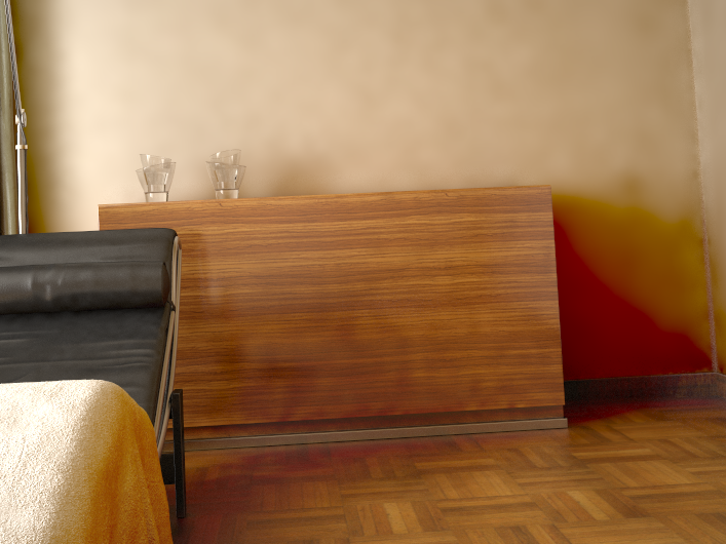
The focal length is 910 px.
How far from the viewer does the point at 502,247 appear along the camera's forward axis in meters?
3.40

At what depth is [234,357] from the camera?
131 inches

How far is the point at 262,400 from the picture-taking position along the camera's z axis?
3.34 metres

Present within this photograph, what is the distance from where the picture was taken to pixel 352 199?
131 inches

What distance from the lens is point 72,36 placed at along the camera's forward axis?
3.64m

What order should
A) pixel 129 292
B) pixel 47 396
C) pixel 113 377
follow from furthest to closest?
pixel 129 292
pixel 113 377
pixel 47 396

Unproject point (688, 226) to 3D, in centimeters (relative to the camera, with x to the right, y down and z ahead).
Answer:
(138, -20, 391)

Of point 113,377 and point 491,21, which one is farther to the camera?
point 491,21

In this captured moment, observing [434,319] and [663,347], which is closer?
[434,319]

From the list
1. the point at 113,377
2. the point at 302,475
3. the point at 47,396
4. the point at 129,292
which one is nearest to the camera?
the point at 47,396

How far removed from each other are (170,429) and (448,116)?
168cm

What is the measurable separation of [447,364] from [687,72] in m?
1.69

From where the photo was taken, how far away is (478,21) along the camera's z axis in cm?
379

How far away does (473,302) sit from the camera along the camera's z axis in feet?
11.1

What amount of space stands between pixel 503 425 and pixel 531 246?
26.0 inches

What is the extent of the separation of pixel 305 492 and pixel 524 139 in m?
1.82

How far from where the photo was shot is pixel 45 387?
164cm

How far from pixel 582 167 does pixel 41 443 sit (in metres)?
2.89

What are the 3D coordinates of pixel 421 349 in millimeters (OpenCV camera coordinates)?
(213, 279, 3384)

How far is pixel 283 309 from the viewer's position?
10.9 ft

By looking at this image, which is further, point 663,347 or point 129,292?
point 663,347

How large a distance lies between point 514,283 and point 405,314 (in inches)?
16.7

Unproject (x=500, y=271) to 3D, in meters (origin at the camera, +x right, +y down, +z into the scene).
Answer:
(0.51, 0.00, 3.40)
